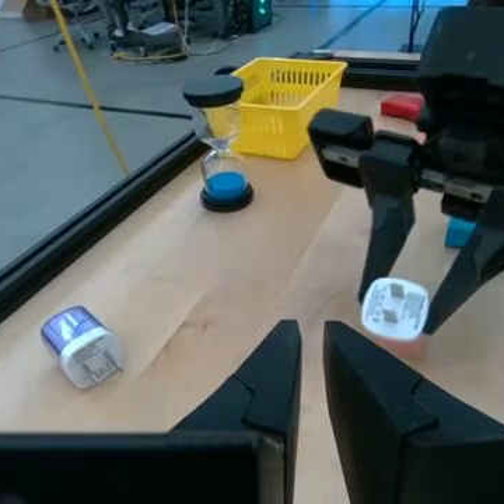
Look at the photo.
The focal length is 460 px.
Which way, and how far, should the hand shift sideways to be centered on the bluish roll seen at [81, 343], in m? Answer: About 0.11 meters to the left.
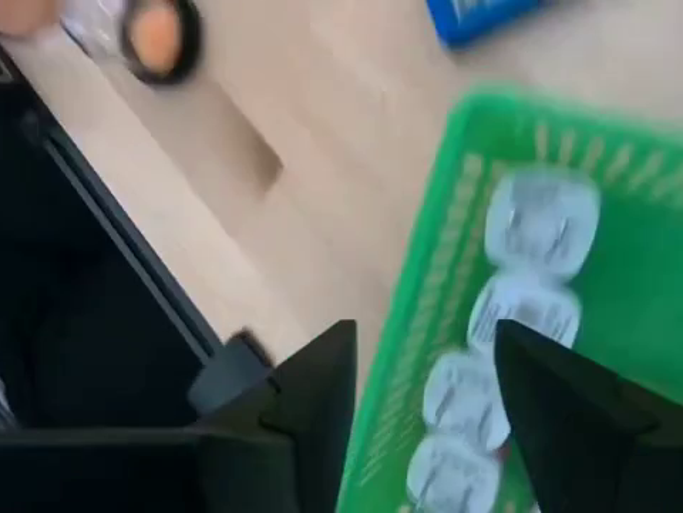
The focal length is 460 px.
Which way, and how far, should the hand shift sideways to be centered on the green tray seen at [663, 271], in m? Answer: About 0.08 meters to the right.
